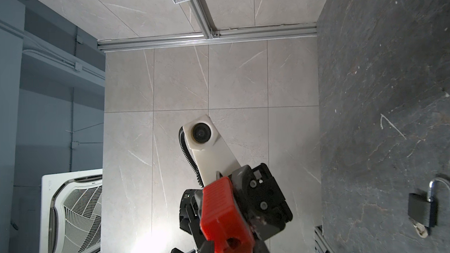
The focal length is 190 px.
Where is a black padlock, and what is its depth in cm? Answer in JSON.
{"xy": [422, 206], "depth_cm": 23.4}
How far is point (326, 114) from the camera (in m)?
0.60
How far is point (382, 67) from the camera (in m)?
0.32
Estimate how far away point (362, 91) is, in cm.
38.7
